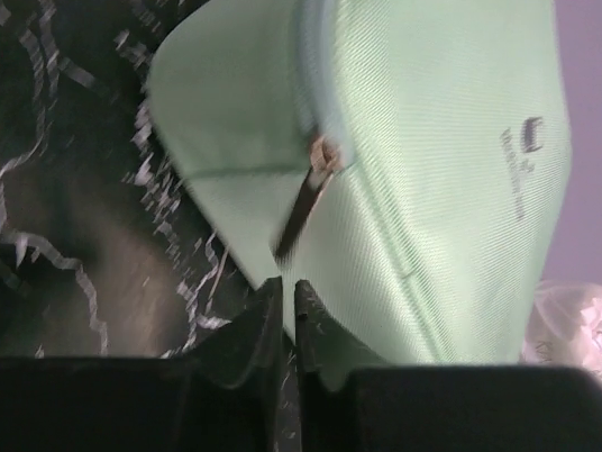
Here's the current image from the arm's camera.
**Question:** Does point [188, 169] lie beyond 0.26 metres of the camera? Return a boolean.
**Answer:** False

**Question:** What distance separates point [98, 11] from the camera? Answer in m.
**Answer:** 0.160 metres.

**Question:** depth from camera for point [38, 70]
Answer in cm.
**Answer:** 14.6 centimetres.

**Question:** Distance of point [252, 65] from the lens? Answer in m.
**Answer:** 0.133 metres.

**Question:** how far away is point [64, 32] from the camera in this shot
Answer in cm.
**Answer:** 15.1 centimetres.

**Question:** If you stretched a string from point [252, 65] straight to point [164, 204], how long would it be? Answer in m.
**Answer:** 0.078 metres.

